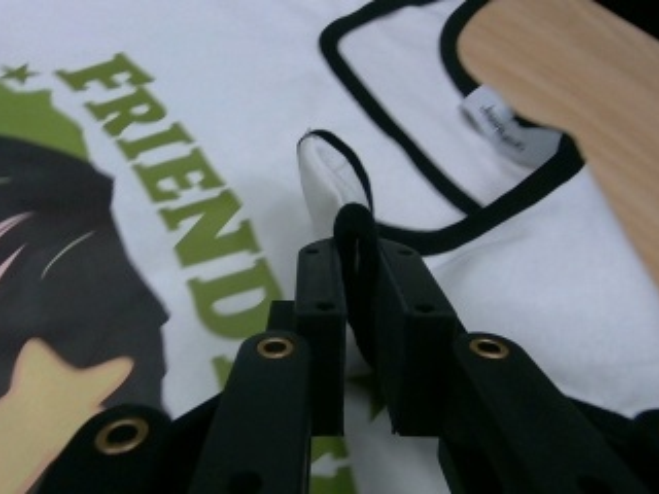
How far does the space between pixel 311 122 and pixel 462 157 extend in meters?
0.061

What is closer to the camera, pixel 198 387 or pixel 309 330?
pixel 309 330

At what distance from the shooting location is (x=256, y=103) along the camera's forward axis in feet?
0.573

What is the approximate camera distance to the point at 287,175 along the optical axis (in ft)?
0.506

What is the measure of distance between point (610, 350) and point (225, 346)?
0.285 feet

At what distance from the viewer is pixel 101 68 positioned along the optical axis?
0.558ft

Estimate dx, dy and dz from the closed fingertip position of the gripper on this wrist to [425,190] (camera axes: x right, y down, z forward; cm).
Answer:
(3.0, -2.7, 5.0)

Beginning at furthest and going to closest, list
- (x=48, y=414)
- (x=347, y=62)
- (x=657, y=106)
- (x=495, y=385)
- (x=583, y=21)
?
(x=583, y=21) > (x=657, y=106) > (x=347, y=62) > (x=48, y=414) > (x=495, y=385)

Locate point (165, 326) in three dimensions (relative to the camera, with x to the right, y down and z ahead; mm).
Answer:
(-43, 21, 115)

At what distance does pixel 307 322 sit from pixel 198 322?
0.063 metres

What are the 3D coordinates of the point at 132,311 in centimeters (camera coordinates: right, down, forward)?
(-5.2, 1.7, 11.6)

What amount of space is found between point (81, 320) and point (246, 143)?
0.081 metres

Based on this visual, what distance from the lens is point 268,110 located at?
0.570 ft

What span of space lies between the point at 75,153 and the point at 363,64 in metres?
0.128

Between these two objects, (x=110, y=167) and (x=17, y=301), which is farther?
(x=110, y=167)

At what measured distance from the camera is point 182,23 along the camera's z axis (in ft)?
0.649

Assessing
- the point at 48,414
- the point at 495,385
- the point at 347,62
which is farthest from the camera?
the point at 347,62

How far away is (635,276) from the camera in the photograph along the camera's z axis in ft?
0.345

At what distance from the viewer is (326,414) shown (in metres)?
0.066

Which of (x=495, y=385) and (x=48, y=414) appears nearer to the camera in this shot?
(x=495, y=385)

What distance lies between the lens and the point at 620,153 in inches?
8.05

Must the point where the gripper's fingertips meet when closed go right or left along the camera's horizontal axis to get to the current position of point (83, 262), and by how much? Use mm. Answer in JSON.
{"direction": "left", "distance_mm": 72}

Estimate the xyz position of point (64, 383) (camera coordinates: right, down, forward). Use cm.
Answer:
(-6.2, 3.2, 10.3)

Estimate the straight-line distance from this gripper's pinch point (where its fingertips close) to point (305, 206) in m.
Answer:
0.040

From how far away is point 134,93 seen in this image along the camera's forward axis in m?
0.165

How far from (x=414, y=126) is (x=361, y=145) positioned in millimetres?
28

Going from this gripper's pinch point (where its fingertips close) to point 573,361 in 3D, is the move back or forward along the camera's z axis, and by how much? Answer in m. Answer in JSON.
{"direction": "back", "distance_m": 0.023}
